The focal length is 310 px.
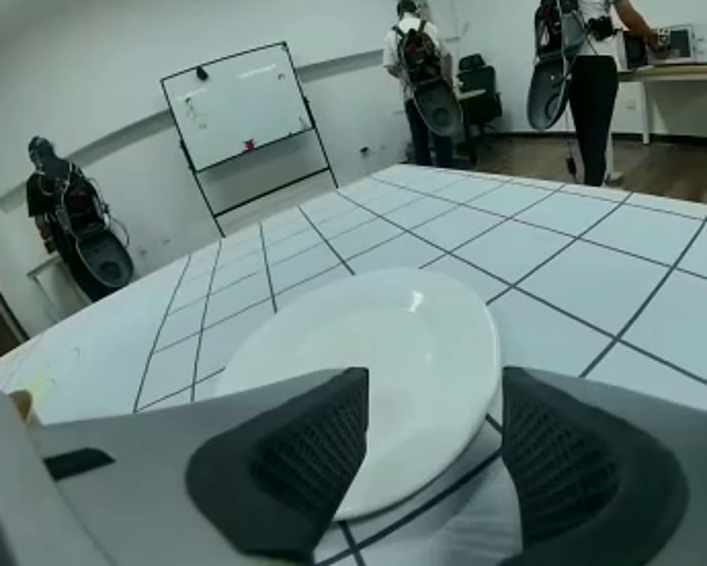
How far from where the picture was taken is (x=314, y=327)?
208 mm

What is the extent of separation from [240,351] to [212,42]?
346.0cm

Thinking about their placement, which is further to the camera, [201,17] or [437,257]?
[201,17]

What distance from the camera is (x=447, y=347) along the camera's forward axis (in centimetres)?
15.0

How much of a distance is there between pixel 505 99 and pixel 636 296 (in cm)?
409.4

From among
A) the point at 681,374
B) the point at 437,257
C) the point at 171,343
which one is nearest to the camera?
the point at 681,374

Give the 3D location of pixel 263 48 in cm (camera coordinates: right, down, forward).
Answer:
(-97.0, -212.7, 243.8)

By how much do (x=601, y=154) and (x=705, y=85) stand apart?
1662 mm

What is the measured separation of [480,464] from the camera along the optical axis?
0.108 m

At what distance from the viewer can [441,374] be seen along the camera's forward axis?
0.455ft

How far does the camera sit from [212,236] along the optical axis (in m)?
3.217

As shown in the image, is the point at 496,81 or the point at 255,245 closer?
the point at 255,245

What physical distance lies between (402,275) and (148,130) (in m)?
3.419

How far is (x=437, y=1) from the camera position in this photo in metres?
2.803

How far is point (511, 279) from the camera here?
0.174 m

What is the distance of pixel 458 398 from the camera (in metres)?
0.123

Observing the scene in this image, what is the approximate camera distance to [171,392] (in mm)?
209

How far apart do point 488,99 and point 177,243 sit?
3798 mm

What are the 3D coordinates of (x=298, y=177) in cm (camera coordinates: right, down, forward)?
(-61.3, -108.7, 319.3)

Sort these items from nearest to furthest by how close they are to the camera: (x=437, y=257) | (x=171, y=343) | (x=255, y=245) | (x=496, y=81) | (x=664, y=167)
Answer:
(x=437, y=257) < (x=171, y=343) < (x=255, y=245) < (x=664, y=167) < (x=496, y=81)

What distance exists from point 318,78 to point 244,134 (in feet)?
3.360

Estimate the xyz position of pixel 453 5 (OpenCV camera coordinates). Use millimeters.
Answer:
(1142, -3608, 2879)

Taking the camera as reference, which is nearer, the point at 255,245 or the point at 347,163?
the point at 255,245
